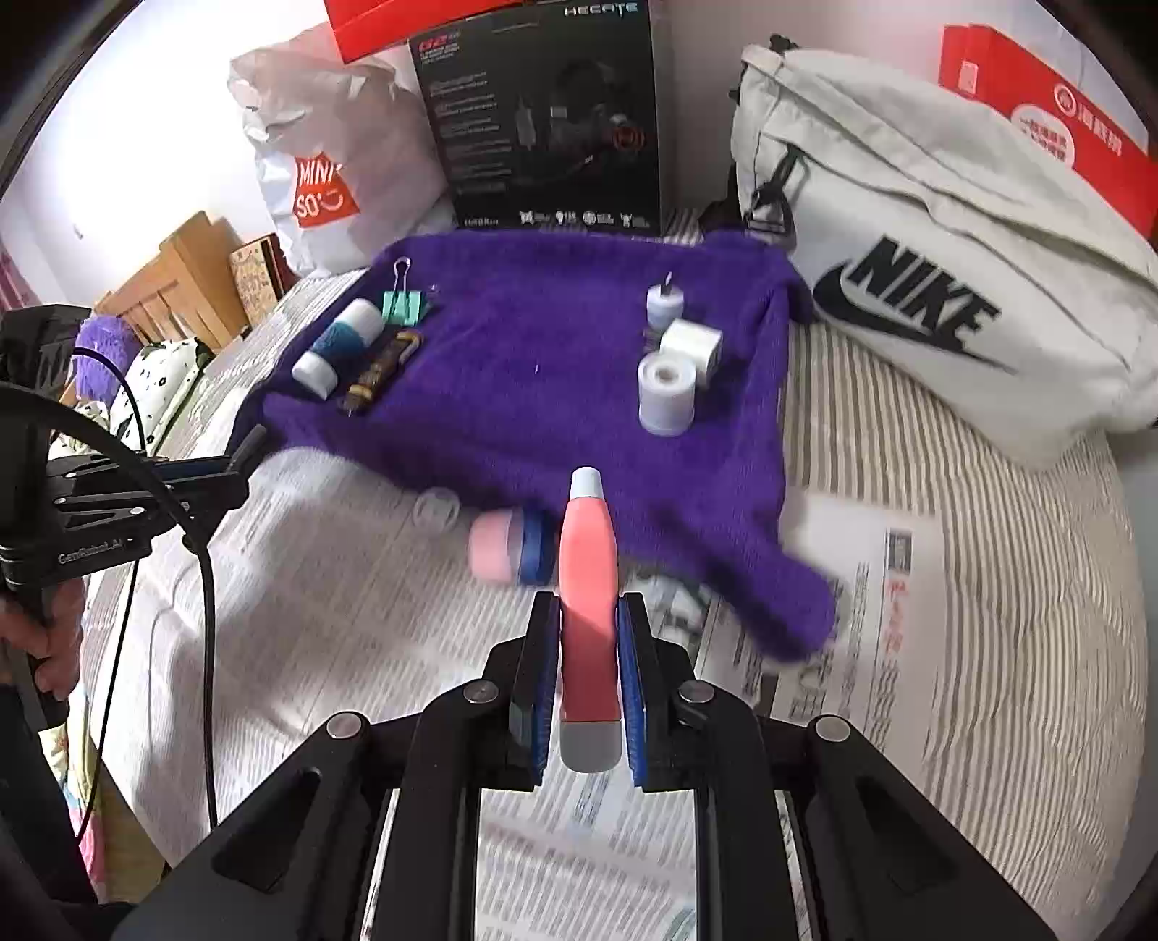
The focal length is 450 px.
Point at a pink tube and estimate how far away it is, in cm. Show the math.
Position in the image: (588, 567)
Edge pixels: (563, 620), (614, 620)
Apparent size = 614 - 563 = 51 px
True size ≈ 1.4 cm
Depth = focal length × true size / apparent size = 450 × 1.4 / 51 = 12.4 cm
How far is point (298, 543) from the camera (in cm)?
22.3
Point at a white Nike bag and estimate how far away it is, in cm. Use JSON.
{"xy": [914, 263], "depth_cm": 17.4}
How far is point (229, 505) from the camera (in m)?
0.170
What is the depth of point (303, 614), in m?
0.198
